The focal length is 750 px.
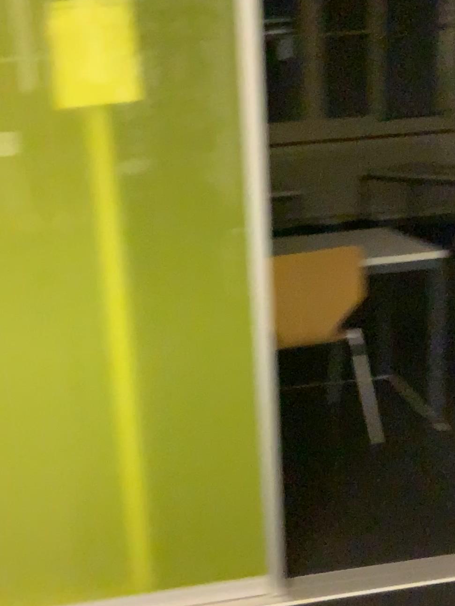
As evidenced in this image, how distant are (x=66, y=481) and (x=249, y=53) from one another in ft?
3.87

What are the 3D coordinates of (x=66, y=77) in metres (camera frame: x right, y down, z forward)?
(-0.37, -0.52, 1.73)

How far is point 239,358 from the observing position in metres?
1.95

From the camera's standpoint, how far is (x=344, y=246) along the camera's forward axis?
9.05ft

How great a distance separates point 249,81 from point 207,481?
1.05 metres

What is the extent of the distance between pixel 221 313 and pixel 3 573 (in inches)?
35.9

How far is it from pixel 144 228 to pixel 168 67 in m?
0.39

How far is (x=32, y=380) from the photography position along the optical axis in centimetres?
190

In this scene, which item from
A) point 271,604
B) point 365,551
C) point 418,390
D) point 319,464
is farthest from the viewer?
point 418,390

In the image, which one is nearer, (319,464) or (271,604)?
(271,604)

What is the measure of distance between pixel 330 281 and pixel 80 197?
3.97 feet

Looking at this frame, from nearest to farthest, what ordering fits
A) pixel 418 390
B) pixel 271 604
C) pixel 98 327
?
pixel 98 327 → pixel 271 604 → pixel 418 390

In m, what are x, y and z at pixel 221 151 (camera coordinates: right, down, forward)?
(-0.01, -0.36, 1.81)

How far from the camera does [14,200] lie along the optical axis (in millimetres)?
1782

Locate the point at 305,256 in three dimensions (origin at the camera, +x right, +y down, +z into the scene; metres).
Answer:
(0.28, -0.17, 2.74)

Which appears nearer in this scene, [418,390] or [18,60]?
[18,60]

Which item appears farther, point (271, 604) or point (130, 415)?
point (271, 604)

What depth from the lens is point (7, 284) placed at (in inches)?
71.9

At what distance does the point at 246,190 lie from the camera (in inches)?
72.0

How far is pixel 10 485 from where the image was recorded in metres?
1.96

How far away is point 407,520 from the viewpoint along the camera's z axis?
8.02 feet

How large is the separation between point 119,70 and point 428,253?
5.19 feet

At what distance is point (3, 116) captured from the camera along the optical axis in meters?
1.73
